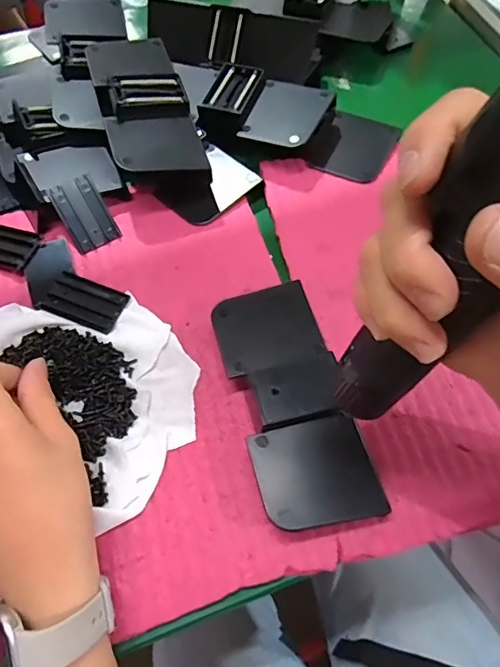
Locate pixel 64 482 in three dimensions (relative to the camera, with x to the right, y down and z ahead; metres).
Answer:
(-0.094, 0.075, 0.252)

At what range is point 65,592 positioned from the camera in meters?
0.243

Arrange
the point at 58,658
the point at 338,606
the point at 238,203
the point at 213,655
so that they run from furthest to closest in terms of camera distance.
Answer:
the point at 338,606, the point at 213,655, the point at 238,203, the point at 58,658

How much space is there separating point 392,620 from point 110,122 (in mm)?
512

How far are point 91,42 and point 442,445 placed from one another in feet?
1.442

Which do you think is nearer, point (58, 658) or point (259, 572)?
point (58, 658)

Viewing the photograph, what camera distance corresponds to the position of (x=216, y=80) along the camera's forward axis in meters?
0.441

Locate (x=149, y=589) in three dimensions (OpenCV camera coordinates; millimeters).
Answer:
(-57, 147, 286)

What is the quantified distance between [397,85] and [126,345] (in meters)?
0.393

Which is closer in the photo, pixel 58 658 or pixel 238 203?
pixel 58 658

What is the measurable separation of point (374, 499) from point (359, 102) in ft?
1.256

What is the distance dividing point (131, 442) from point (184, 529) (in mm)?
63

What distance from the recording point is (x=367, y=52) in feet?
1.724

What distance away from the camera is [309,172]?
1.413 ft

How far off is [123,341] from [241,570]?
16.7cm

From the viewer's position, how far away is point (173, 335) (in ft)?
1.174

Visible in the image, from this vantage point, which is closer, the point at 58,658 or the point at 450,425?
the point at 58,658

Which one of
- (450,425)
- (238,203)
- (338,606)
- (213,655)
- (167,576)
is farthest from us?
(338,606)

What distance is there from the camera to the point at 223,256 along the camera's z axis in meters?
0.392

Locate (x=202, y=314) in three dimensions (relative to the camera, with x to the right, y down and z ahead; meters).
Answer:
(-0.035, -0.014, 0.368)

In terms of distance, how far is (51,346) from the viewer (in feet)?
1.115

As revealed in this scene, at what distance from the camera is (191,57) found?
1.540ft

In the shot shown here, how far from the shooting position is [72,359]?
33.3 centimetres
